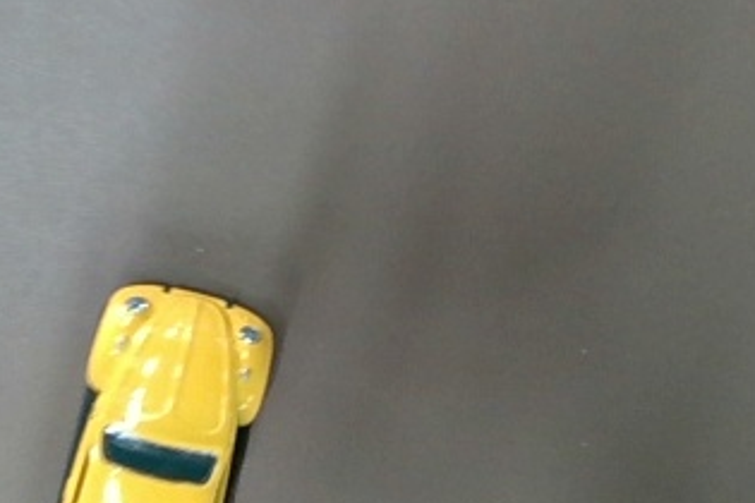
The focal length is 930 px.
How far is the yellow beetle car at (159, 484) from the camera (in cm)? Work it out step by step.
Actual size ≈ 4.1 cm
Opposite edges: (71, 461), (223, 502)
Apparent size = √((223 − 71)² + (502 − 461)²) = 157 px
Distance from the camera = focal length × actual size ÷ apparent size = 930 × 4.1 ÷ 157 = 24.3 cm
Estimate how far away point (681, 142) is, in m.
0.261
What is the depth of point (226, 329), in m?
0.245
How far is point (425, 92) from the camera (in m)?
0.257
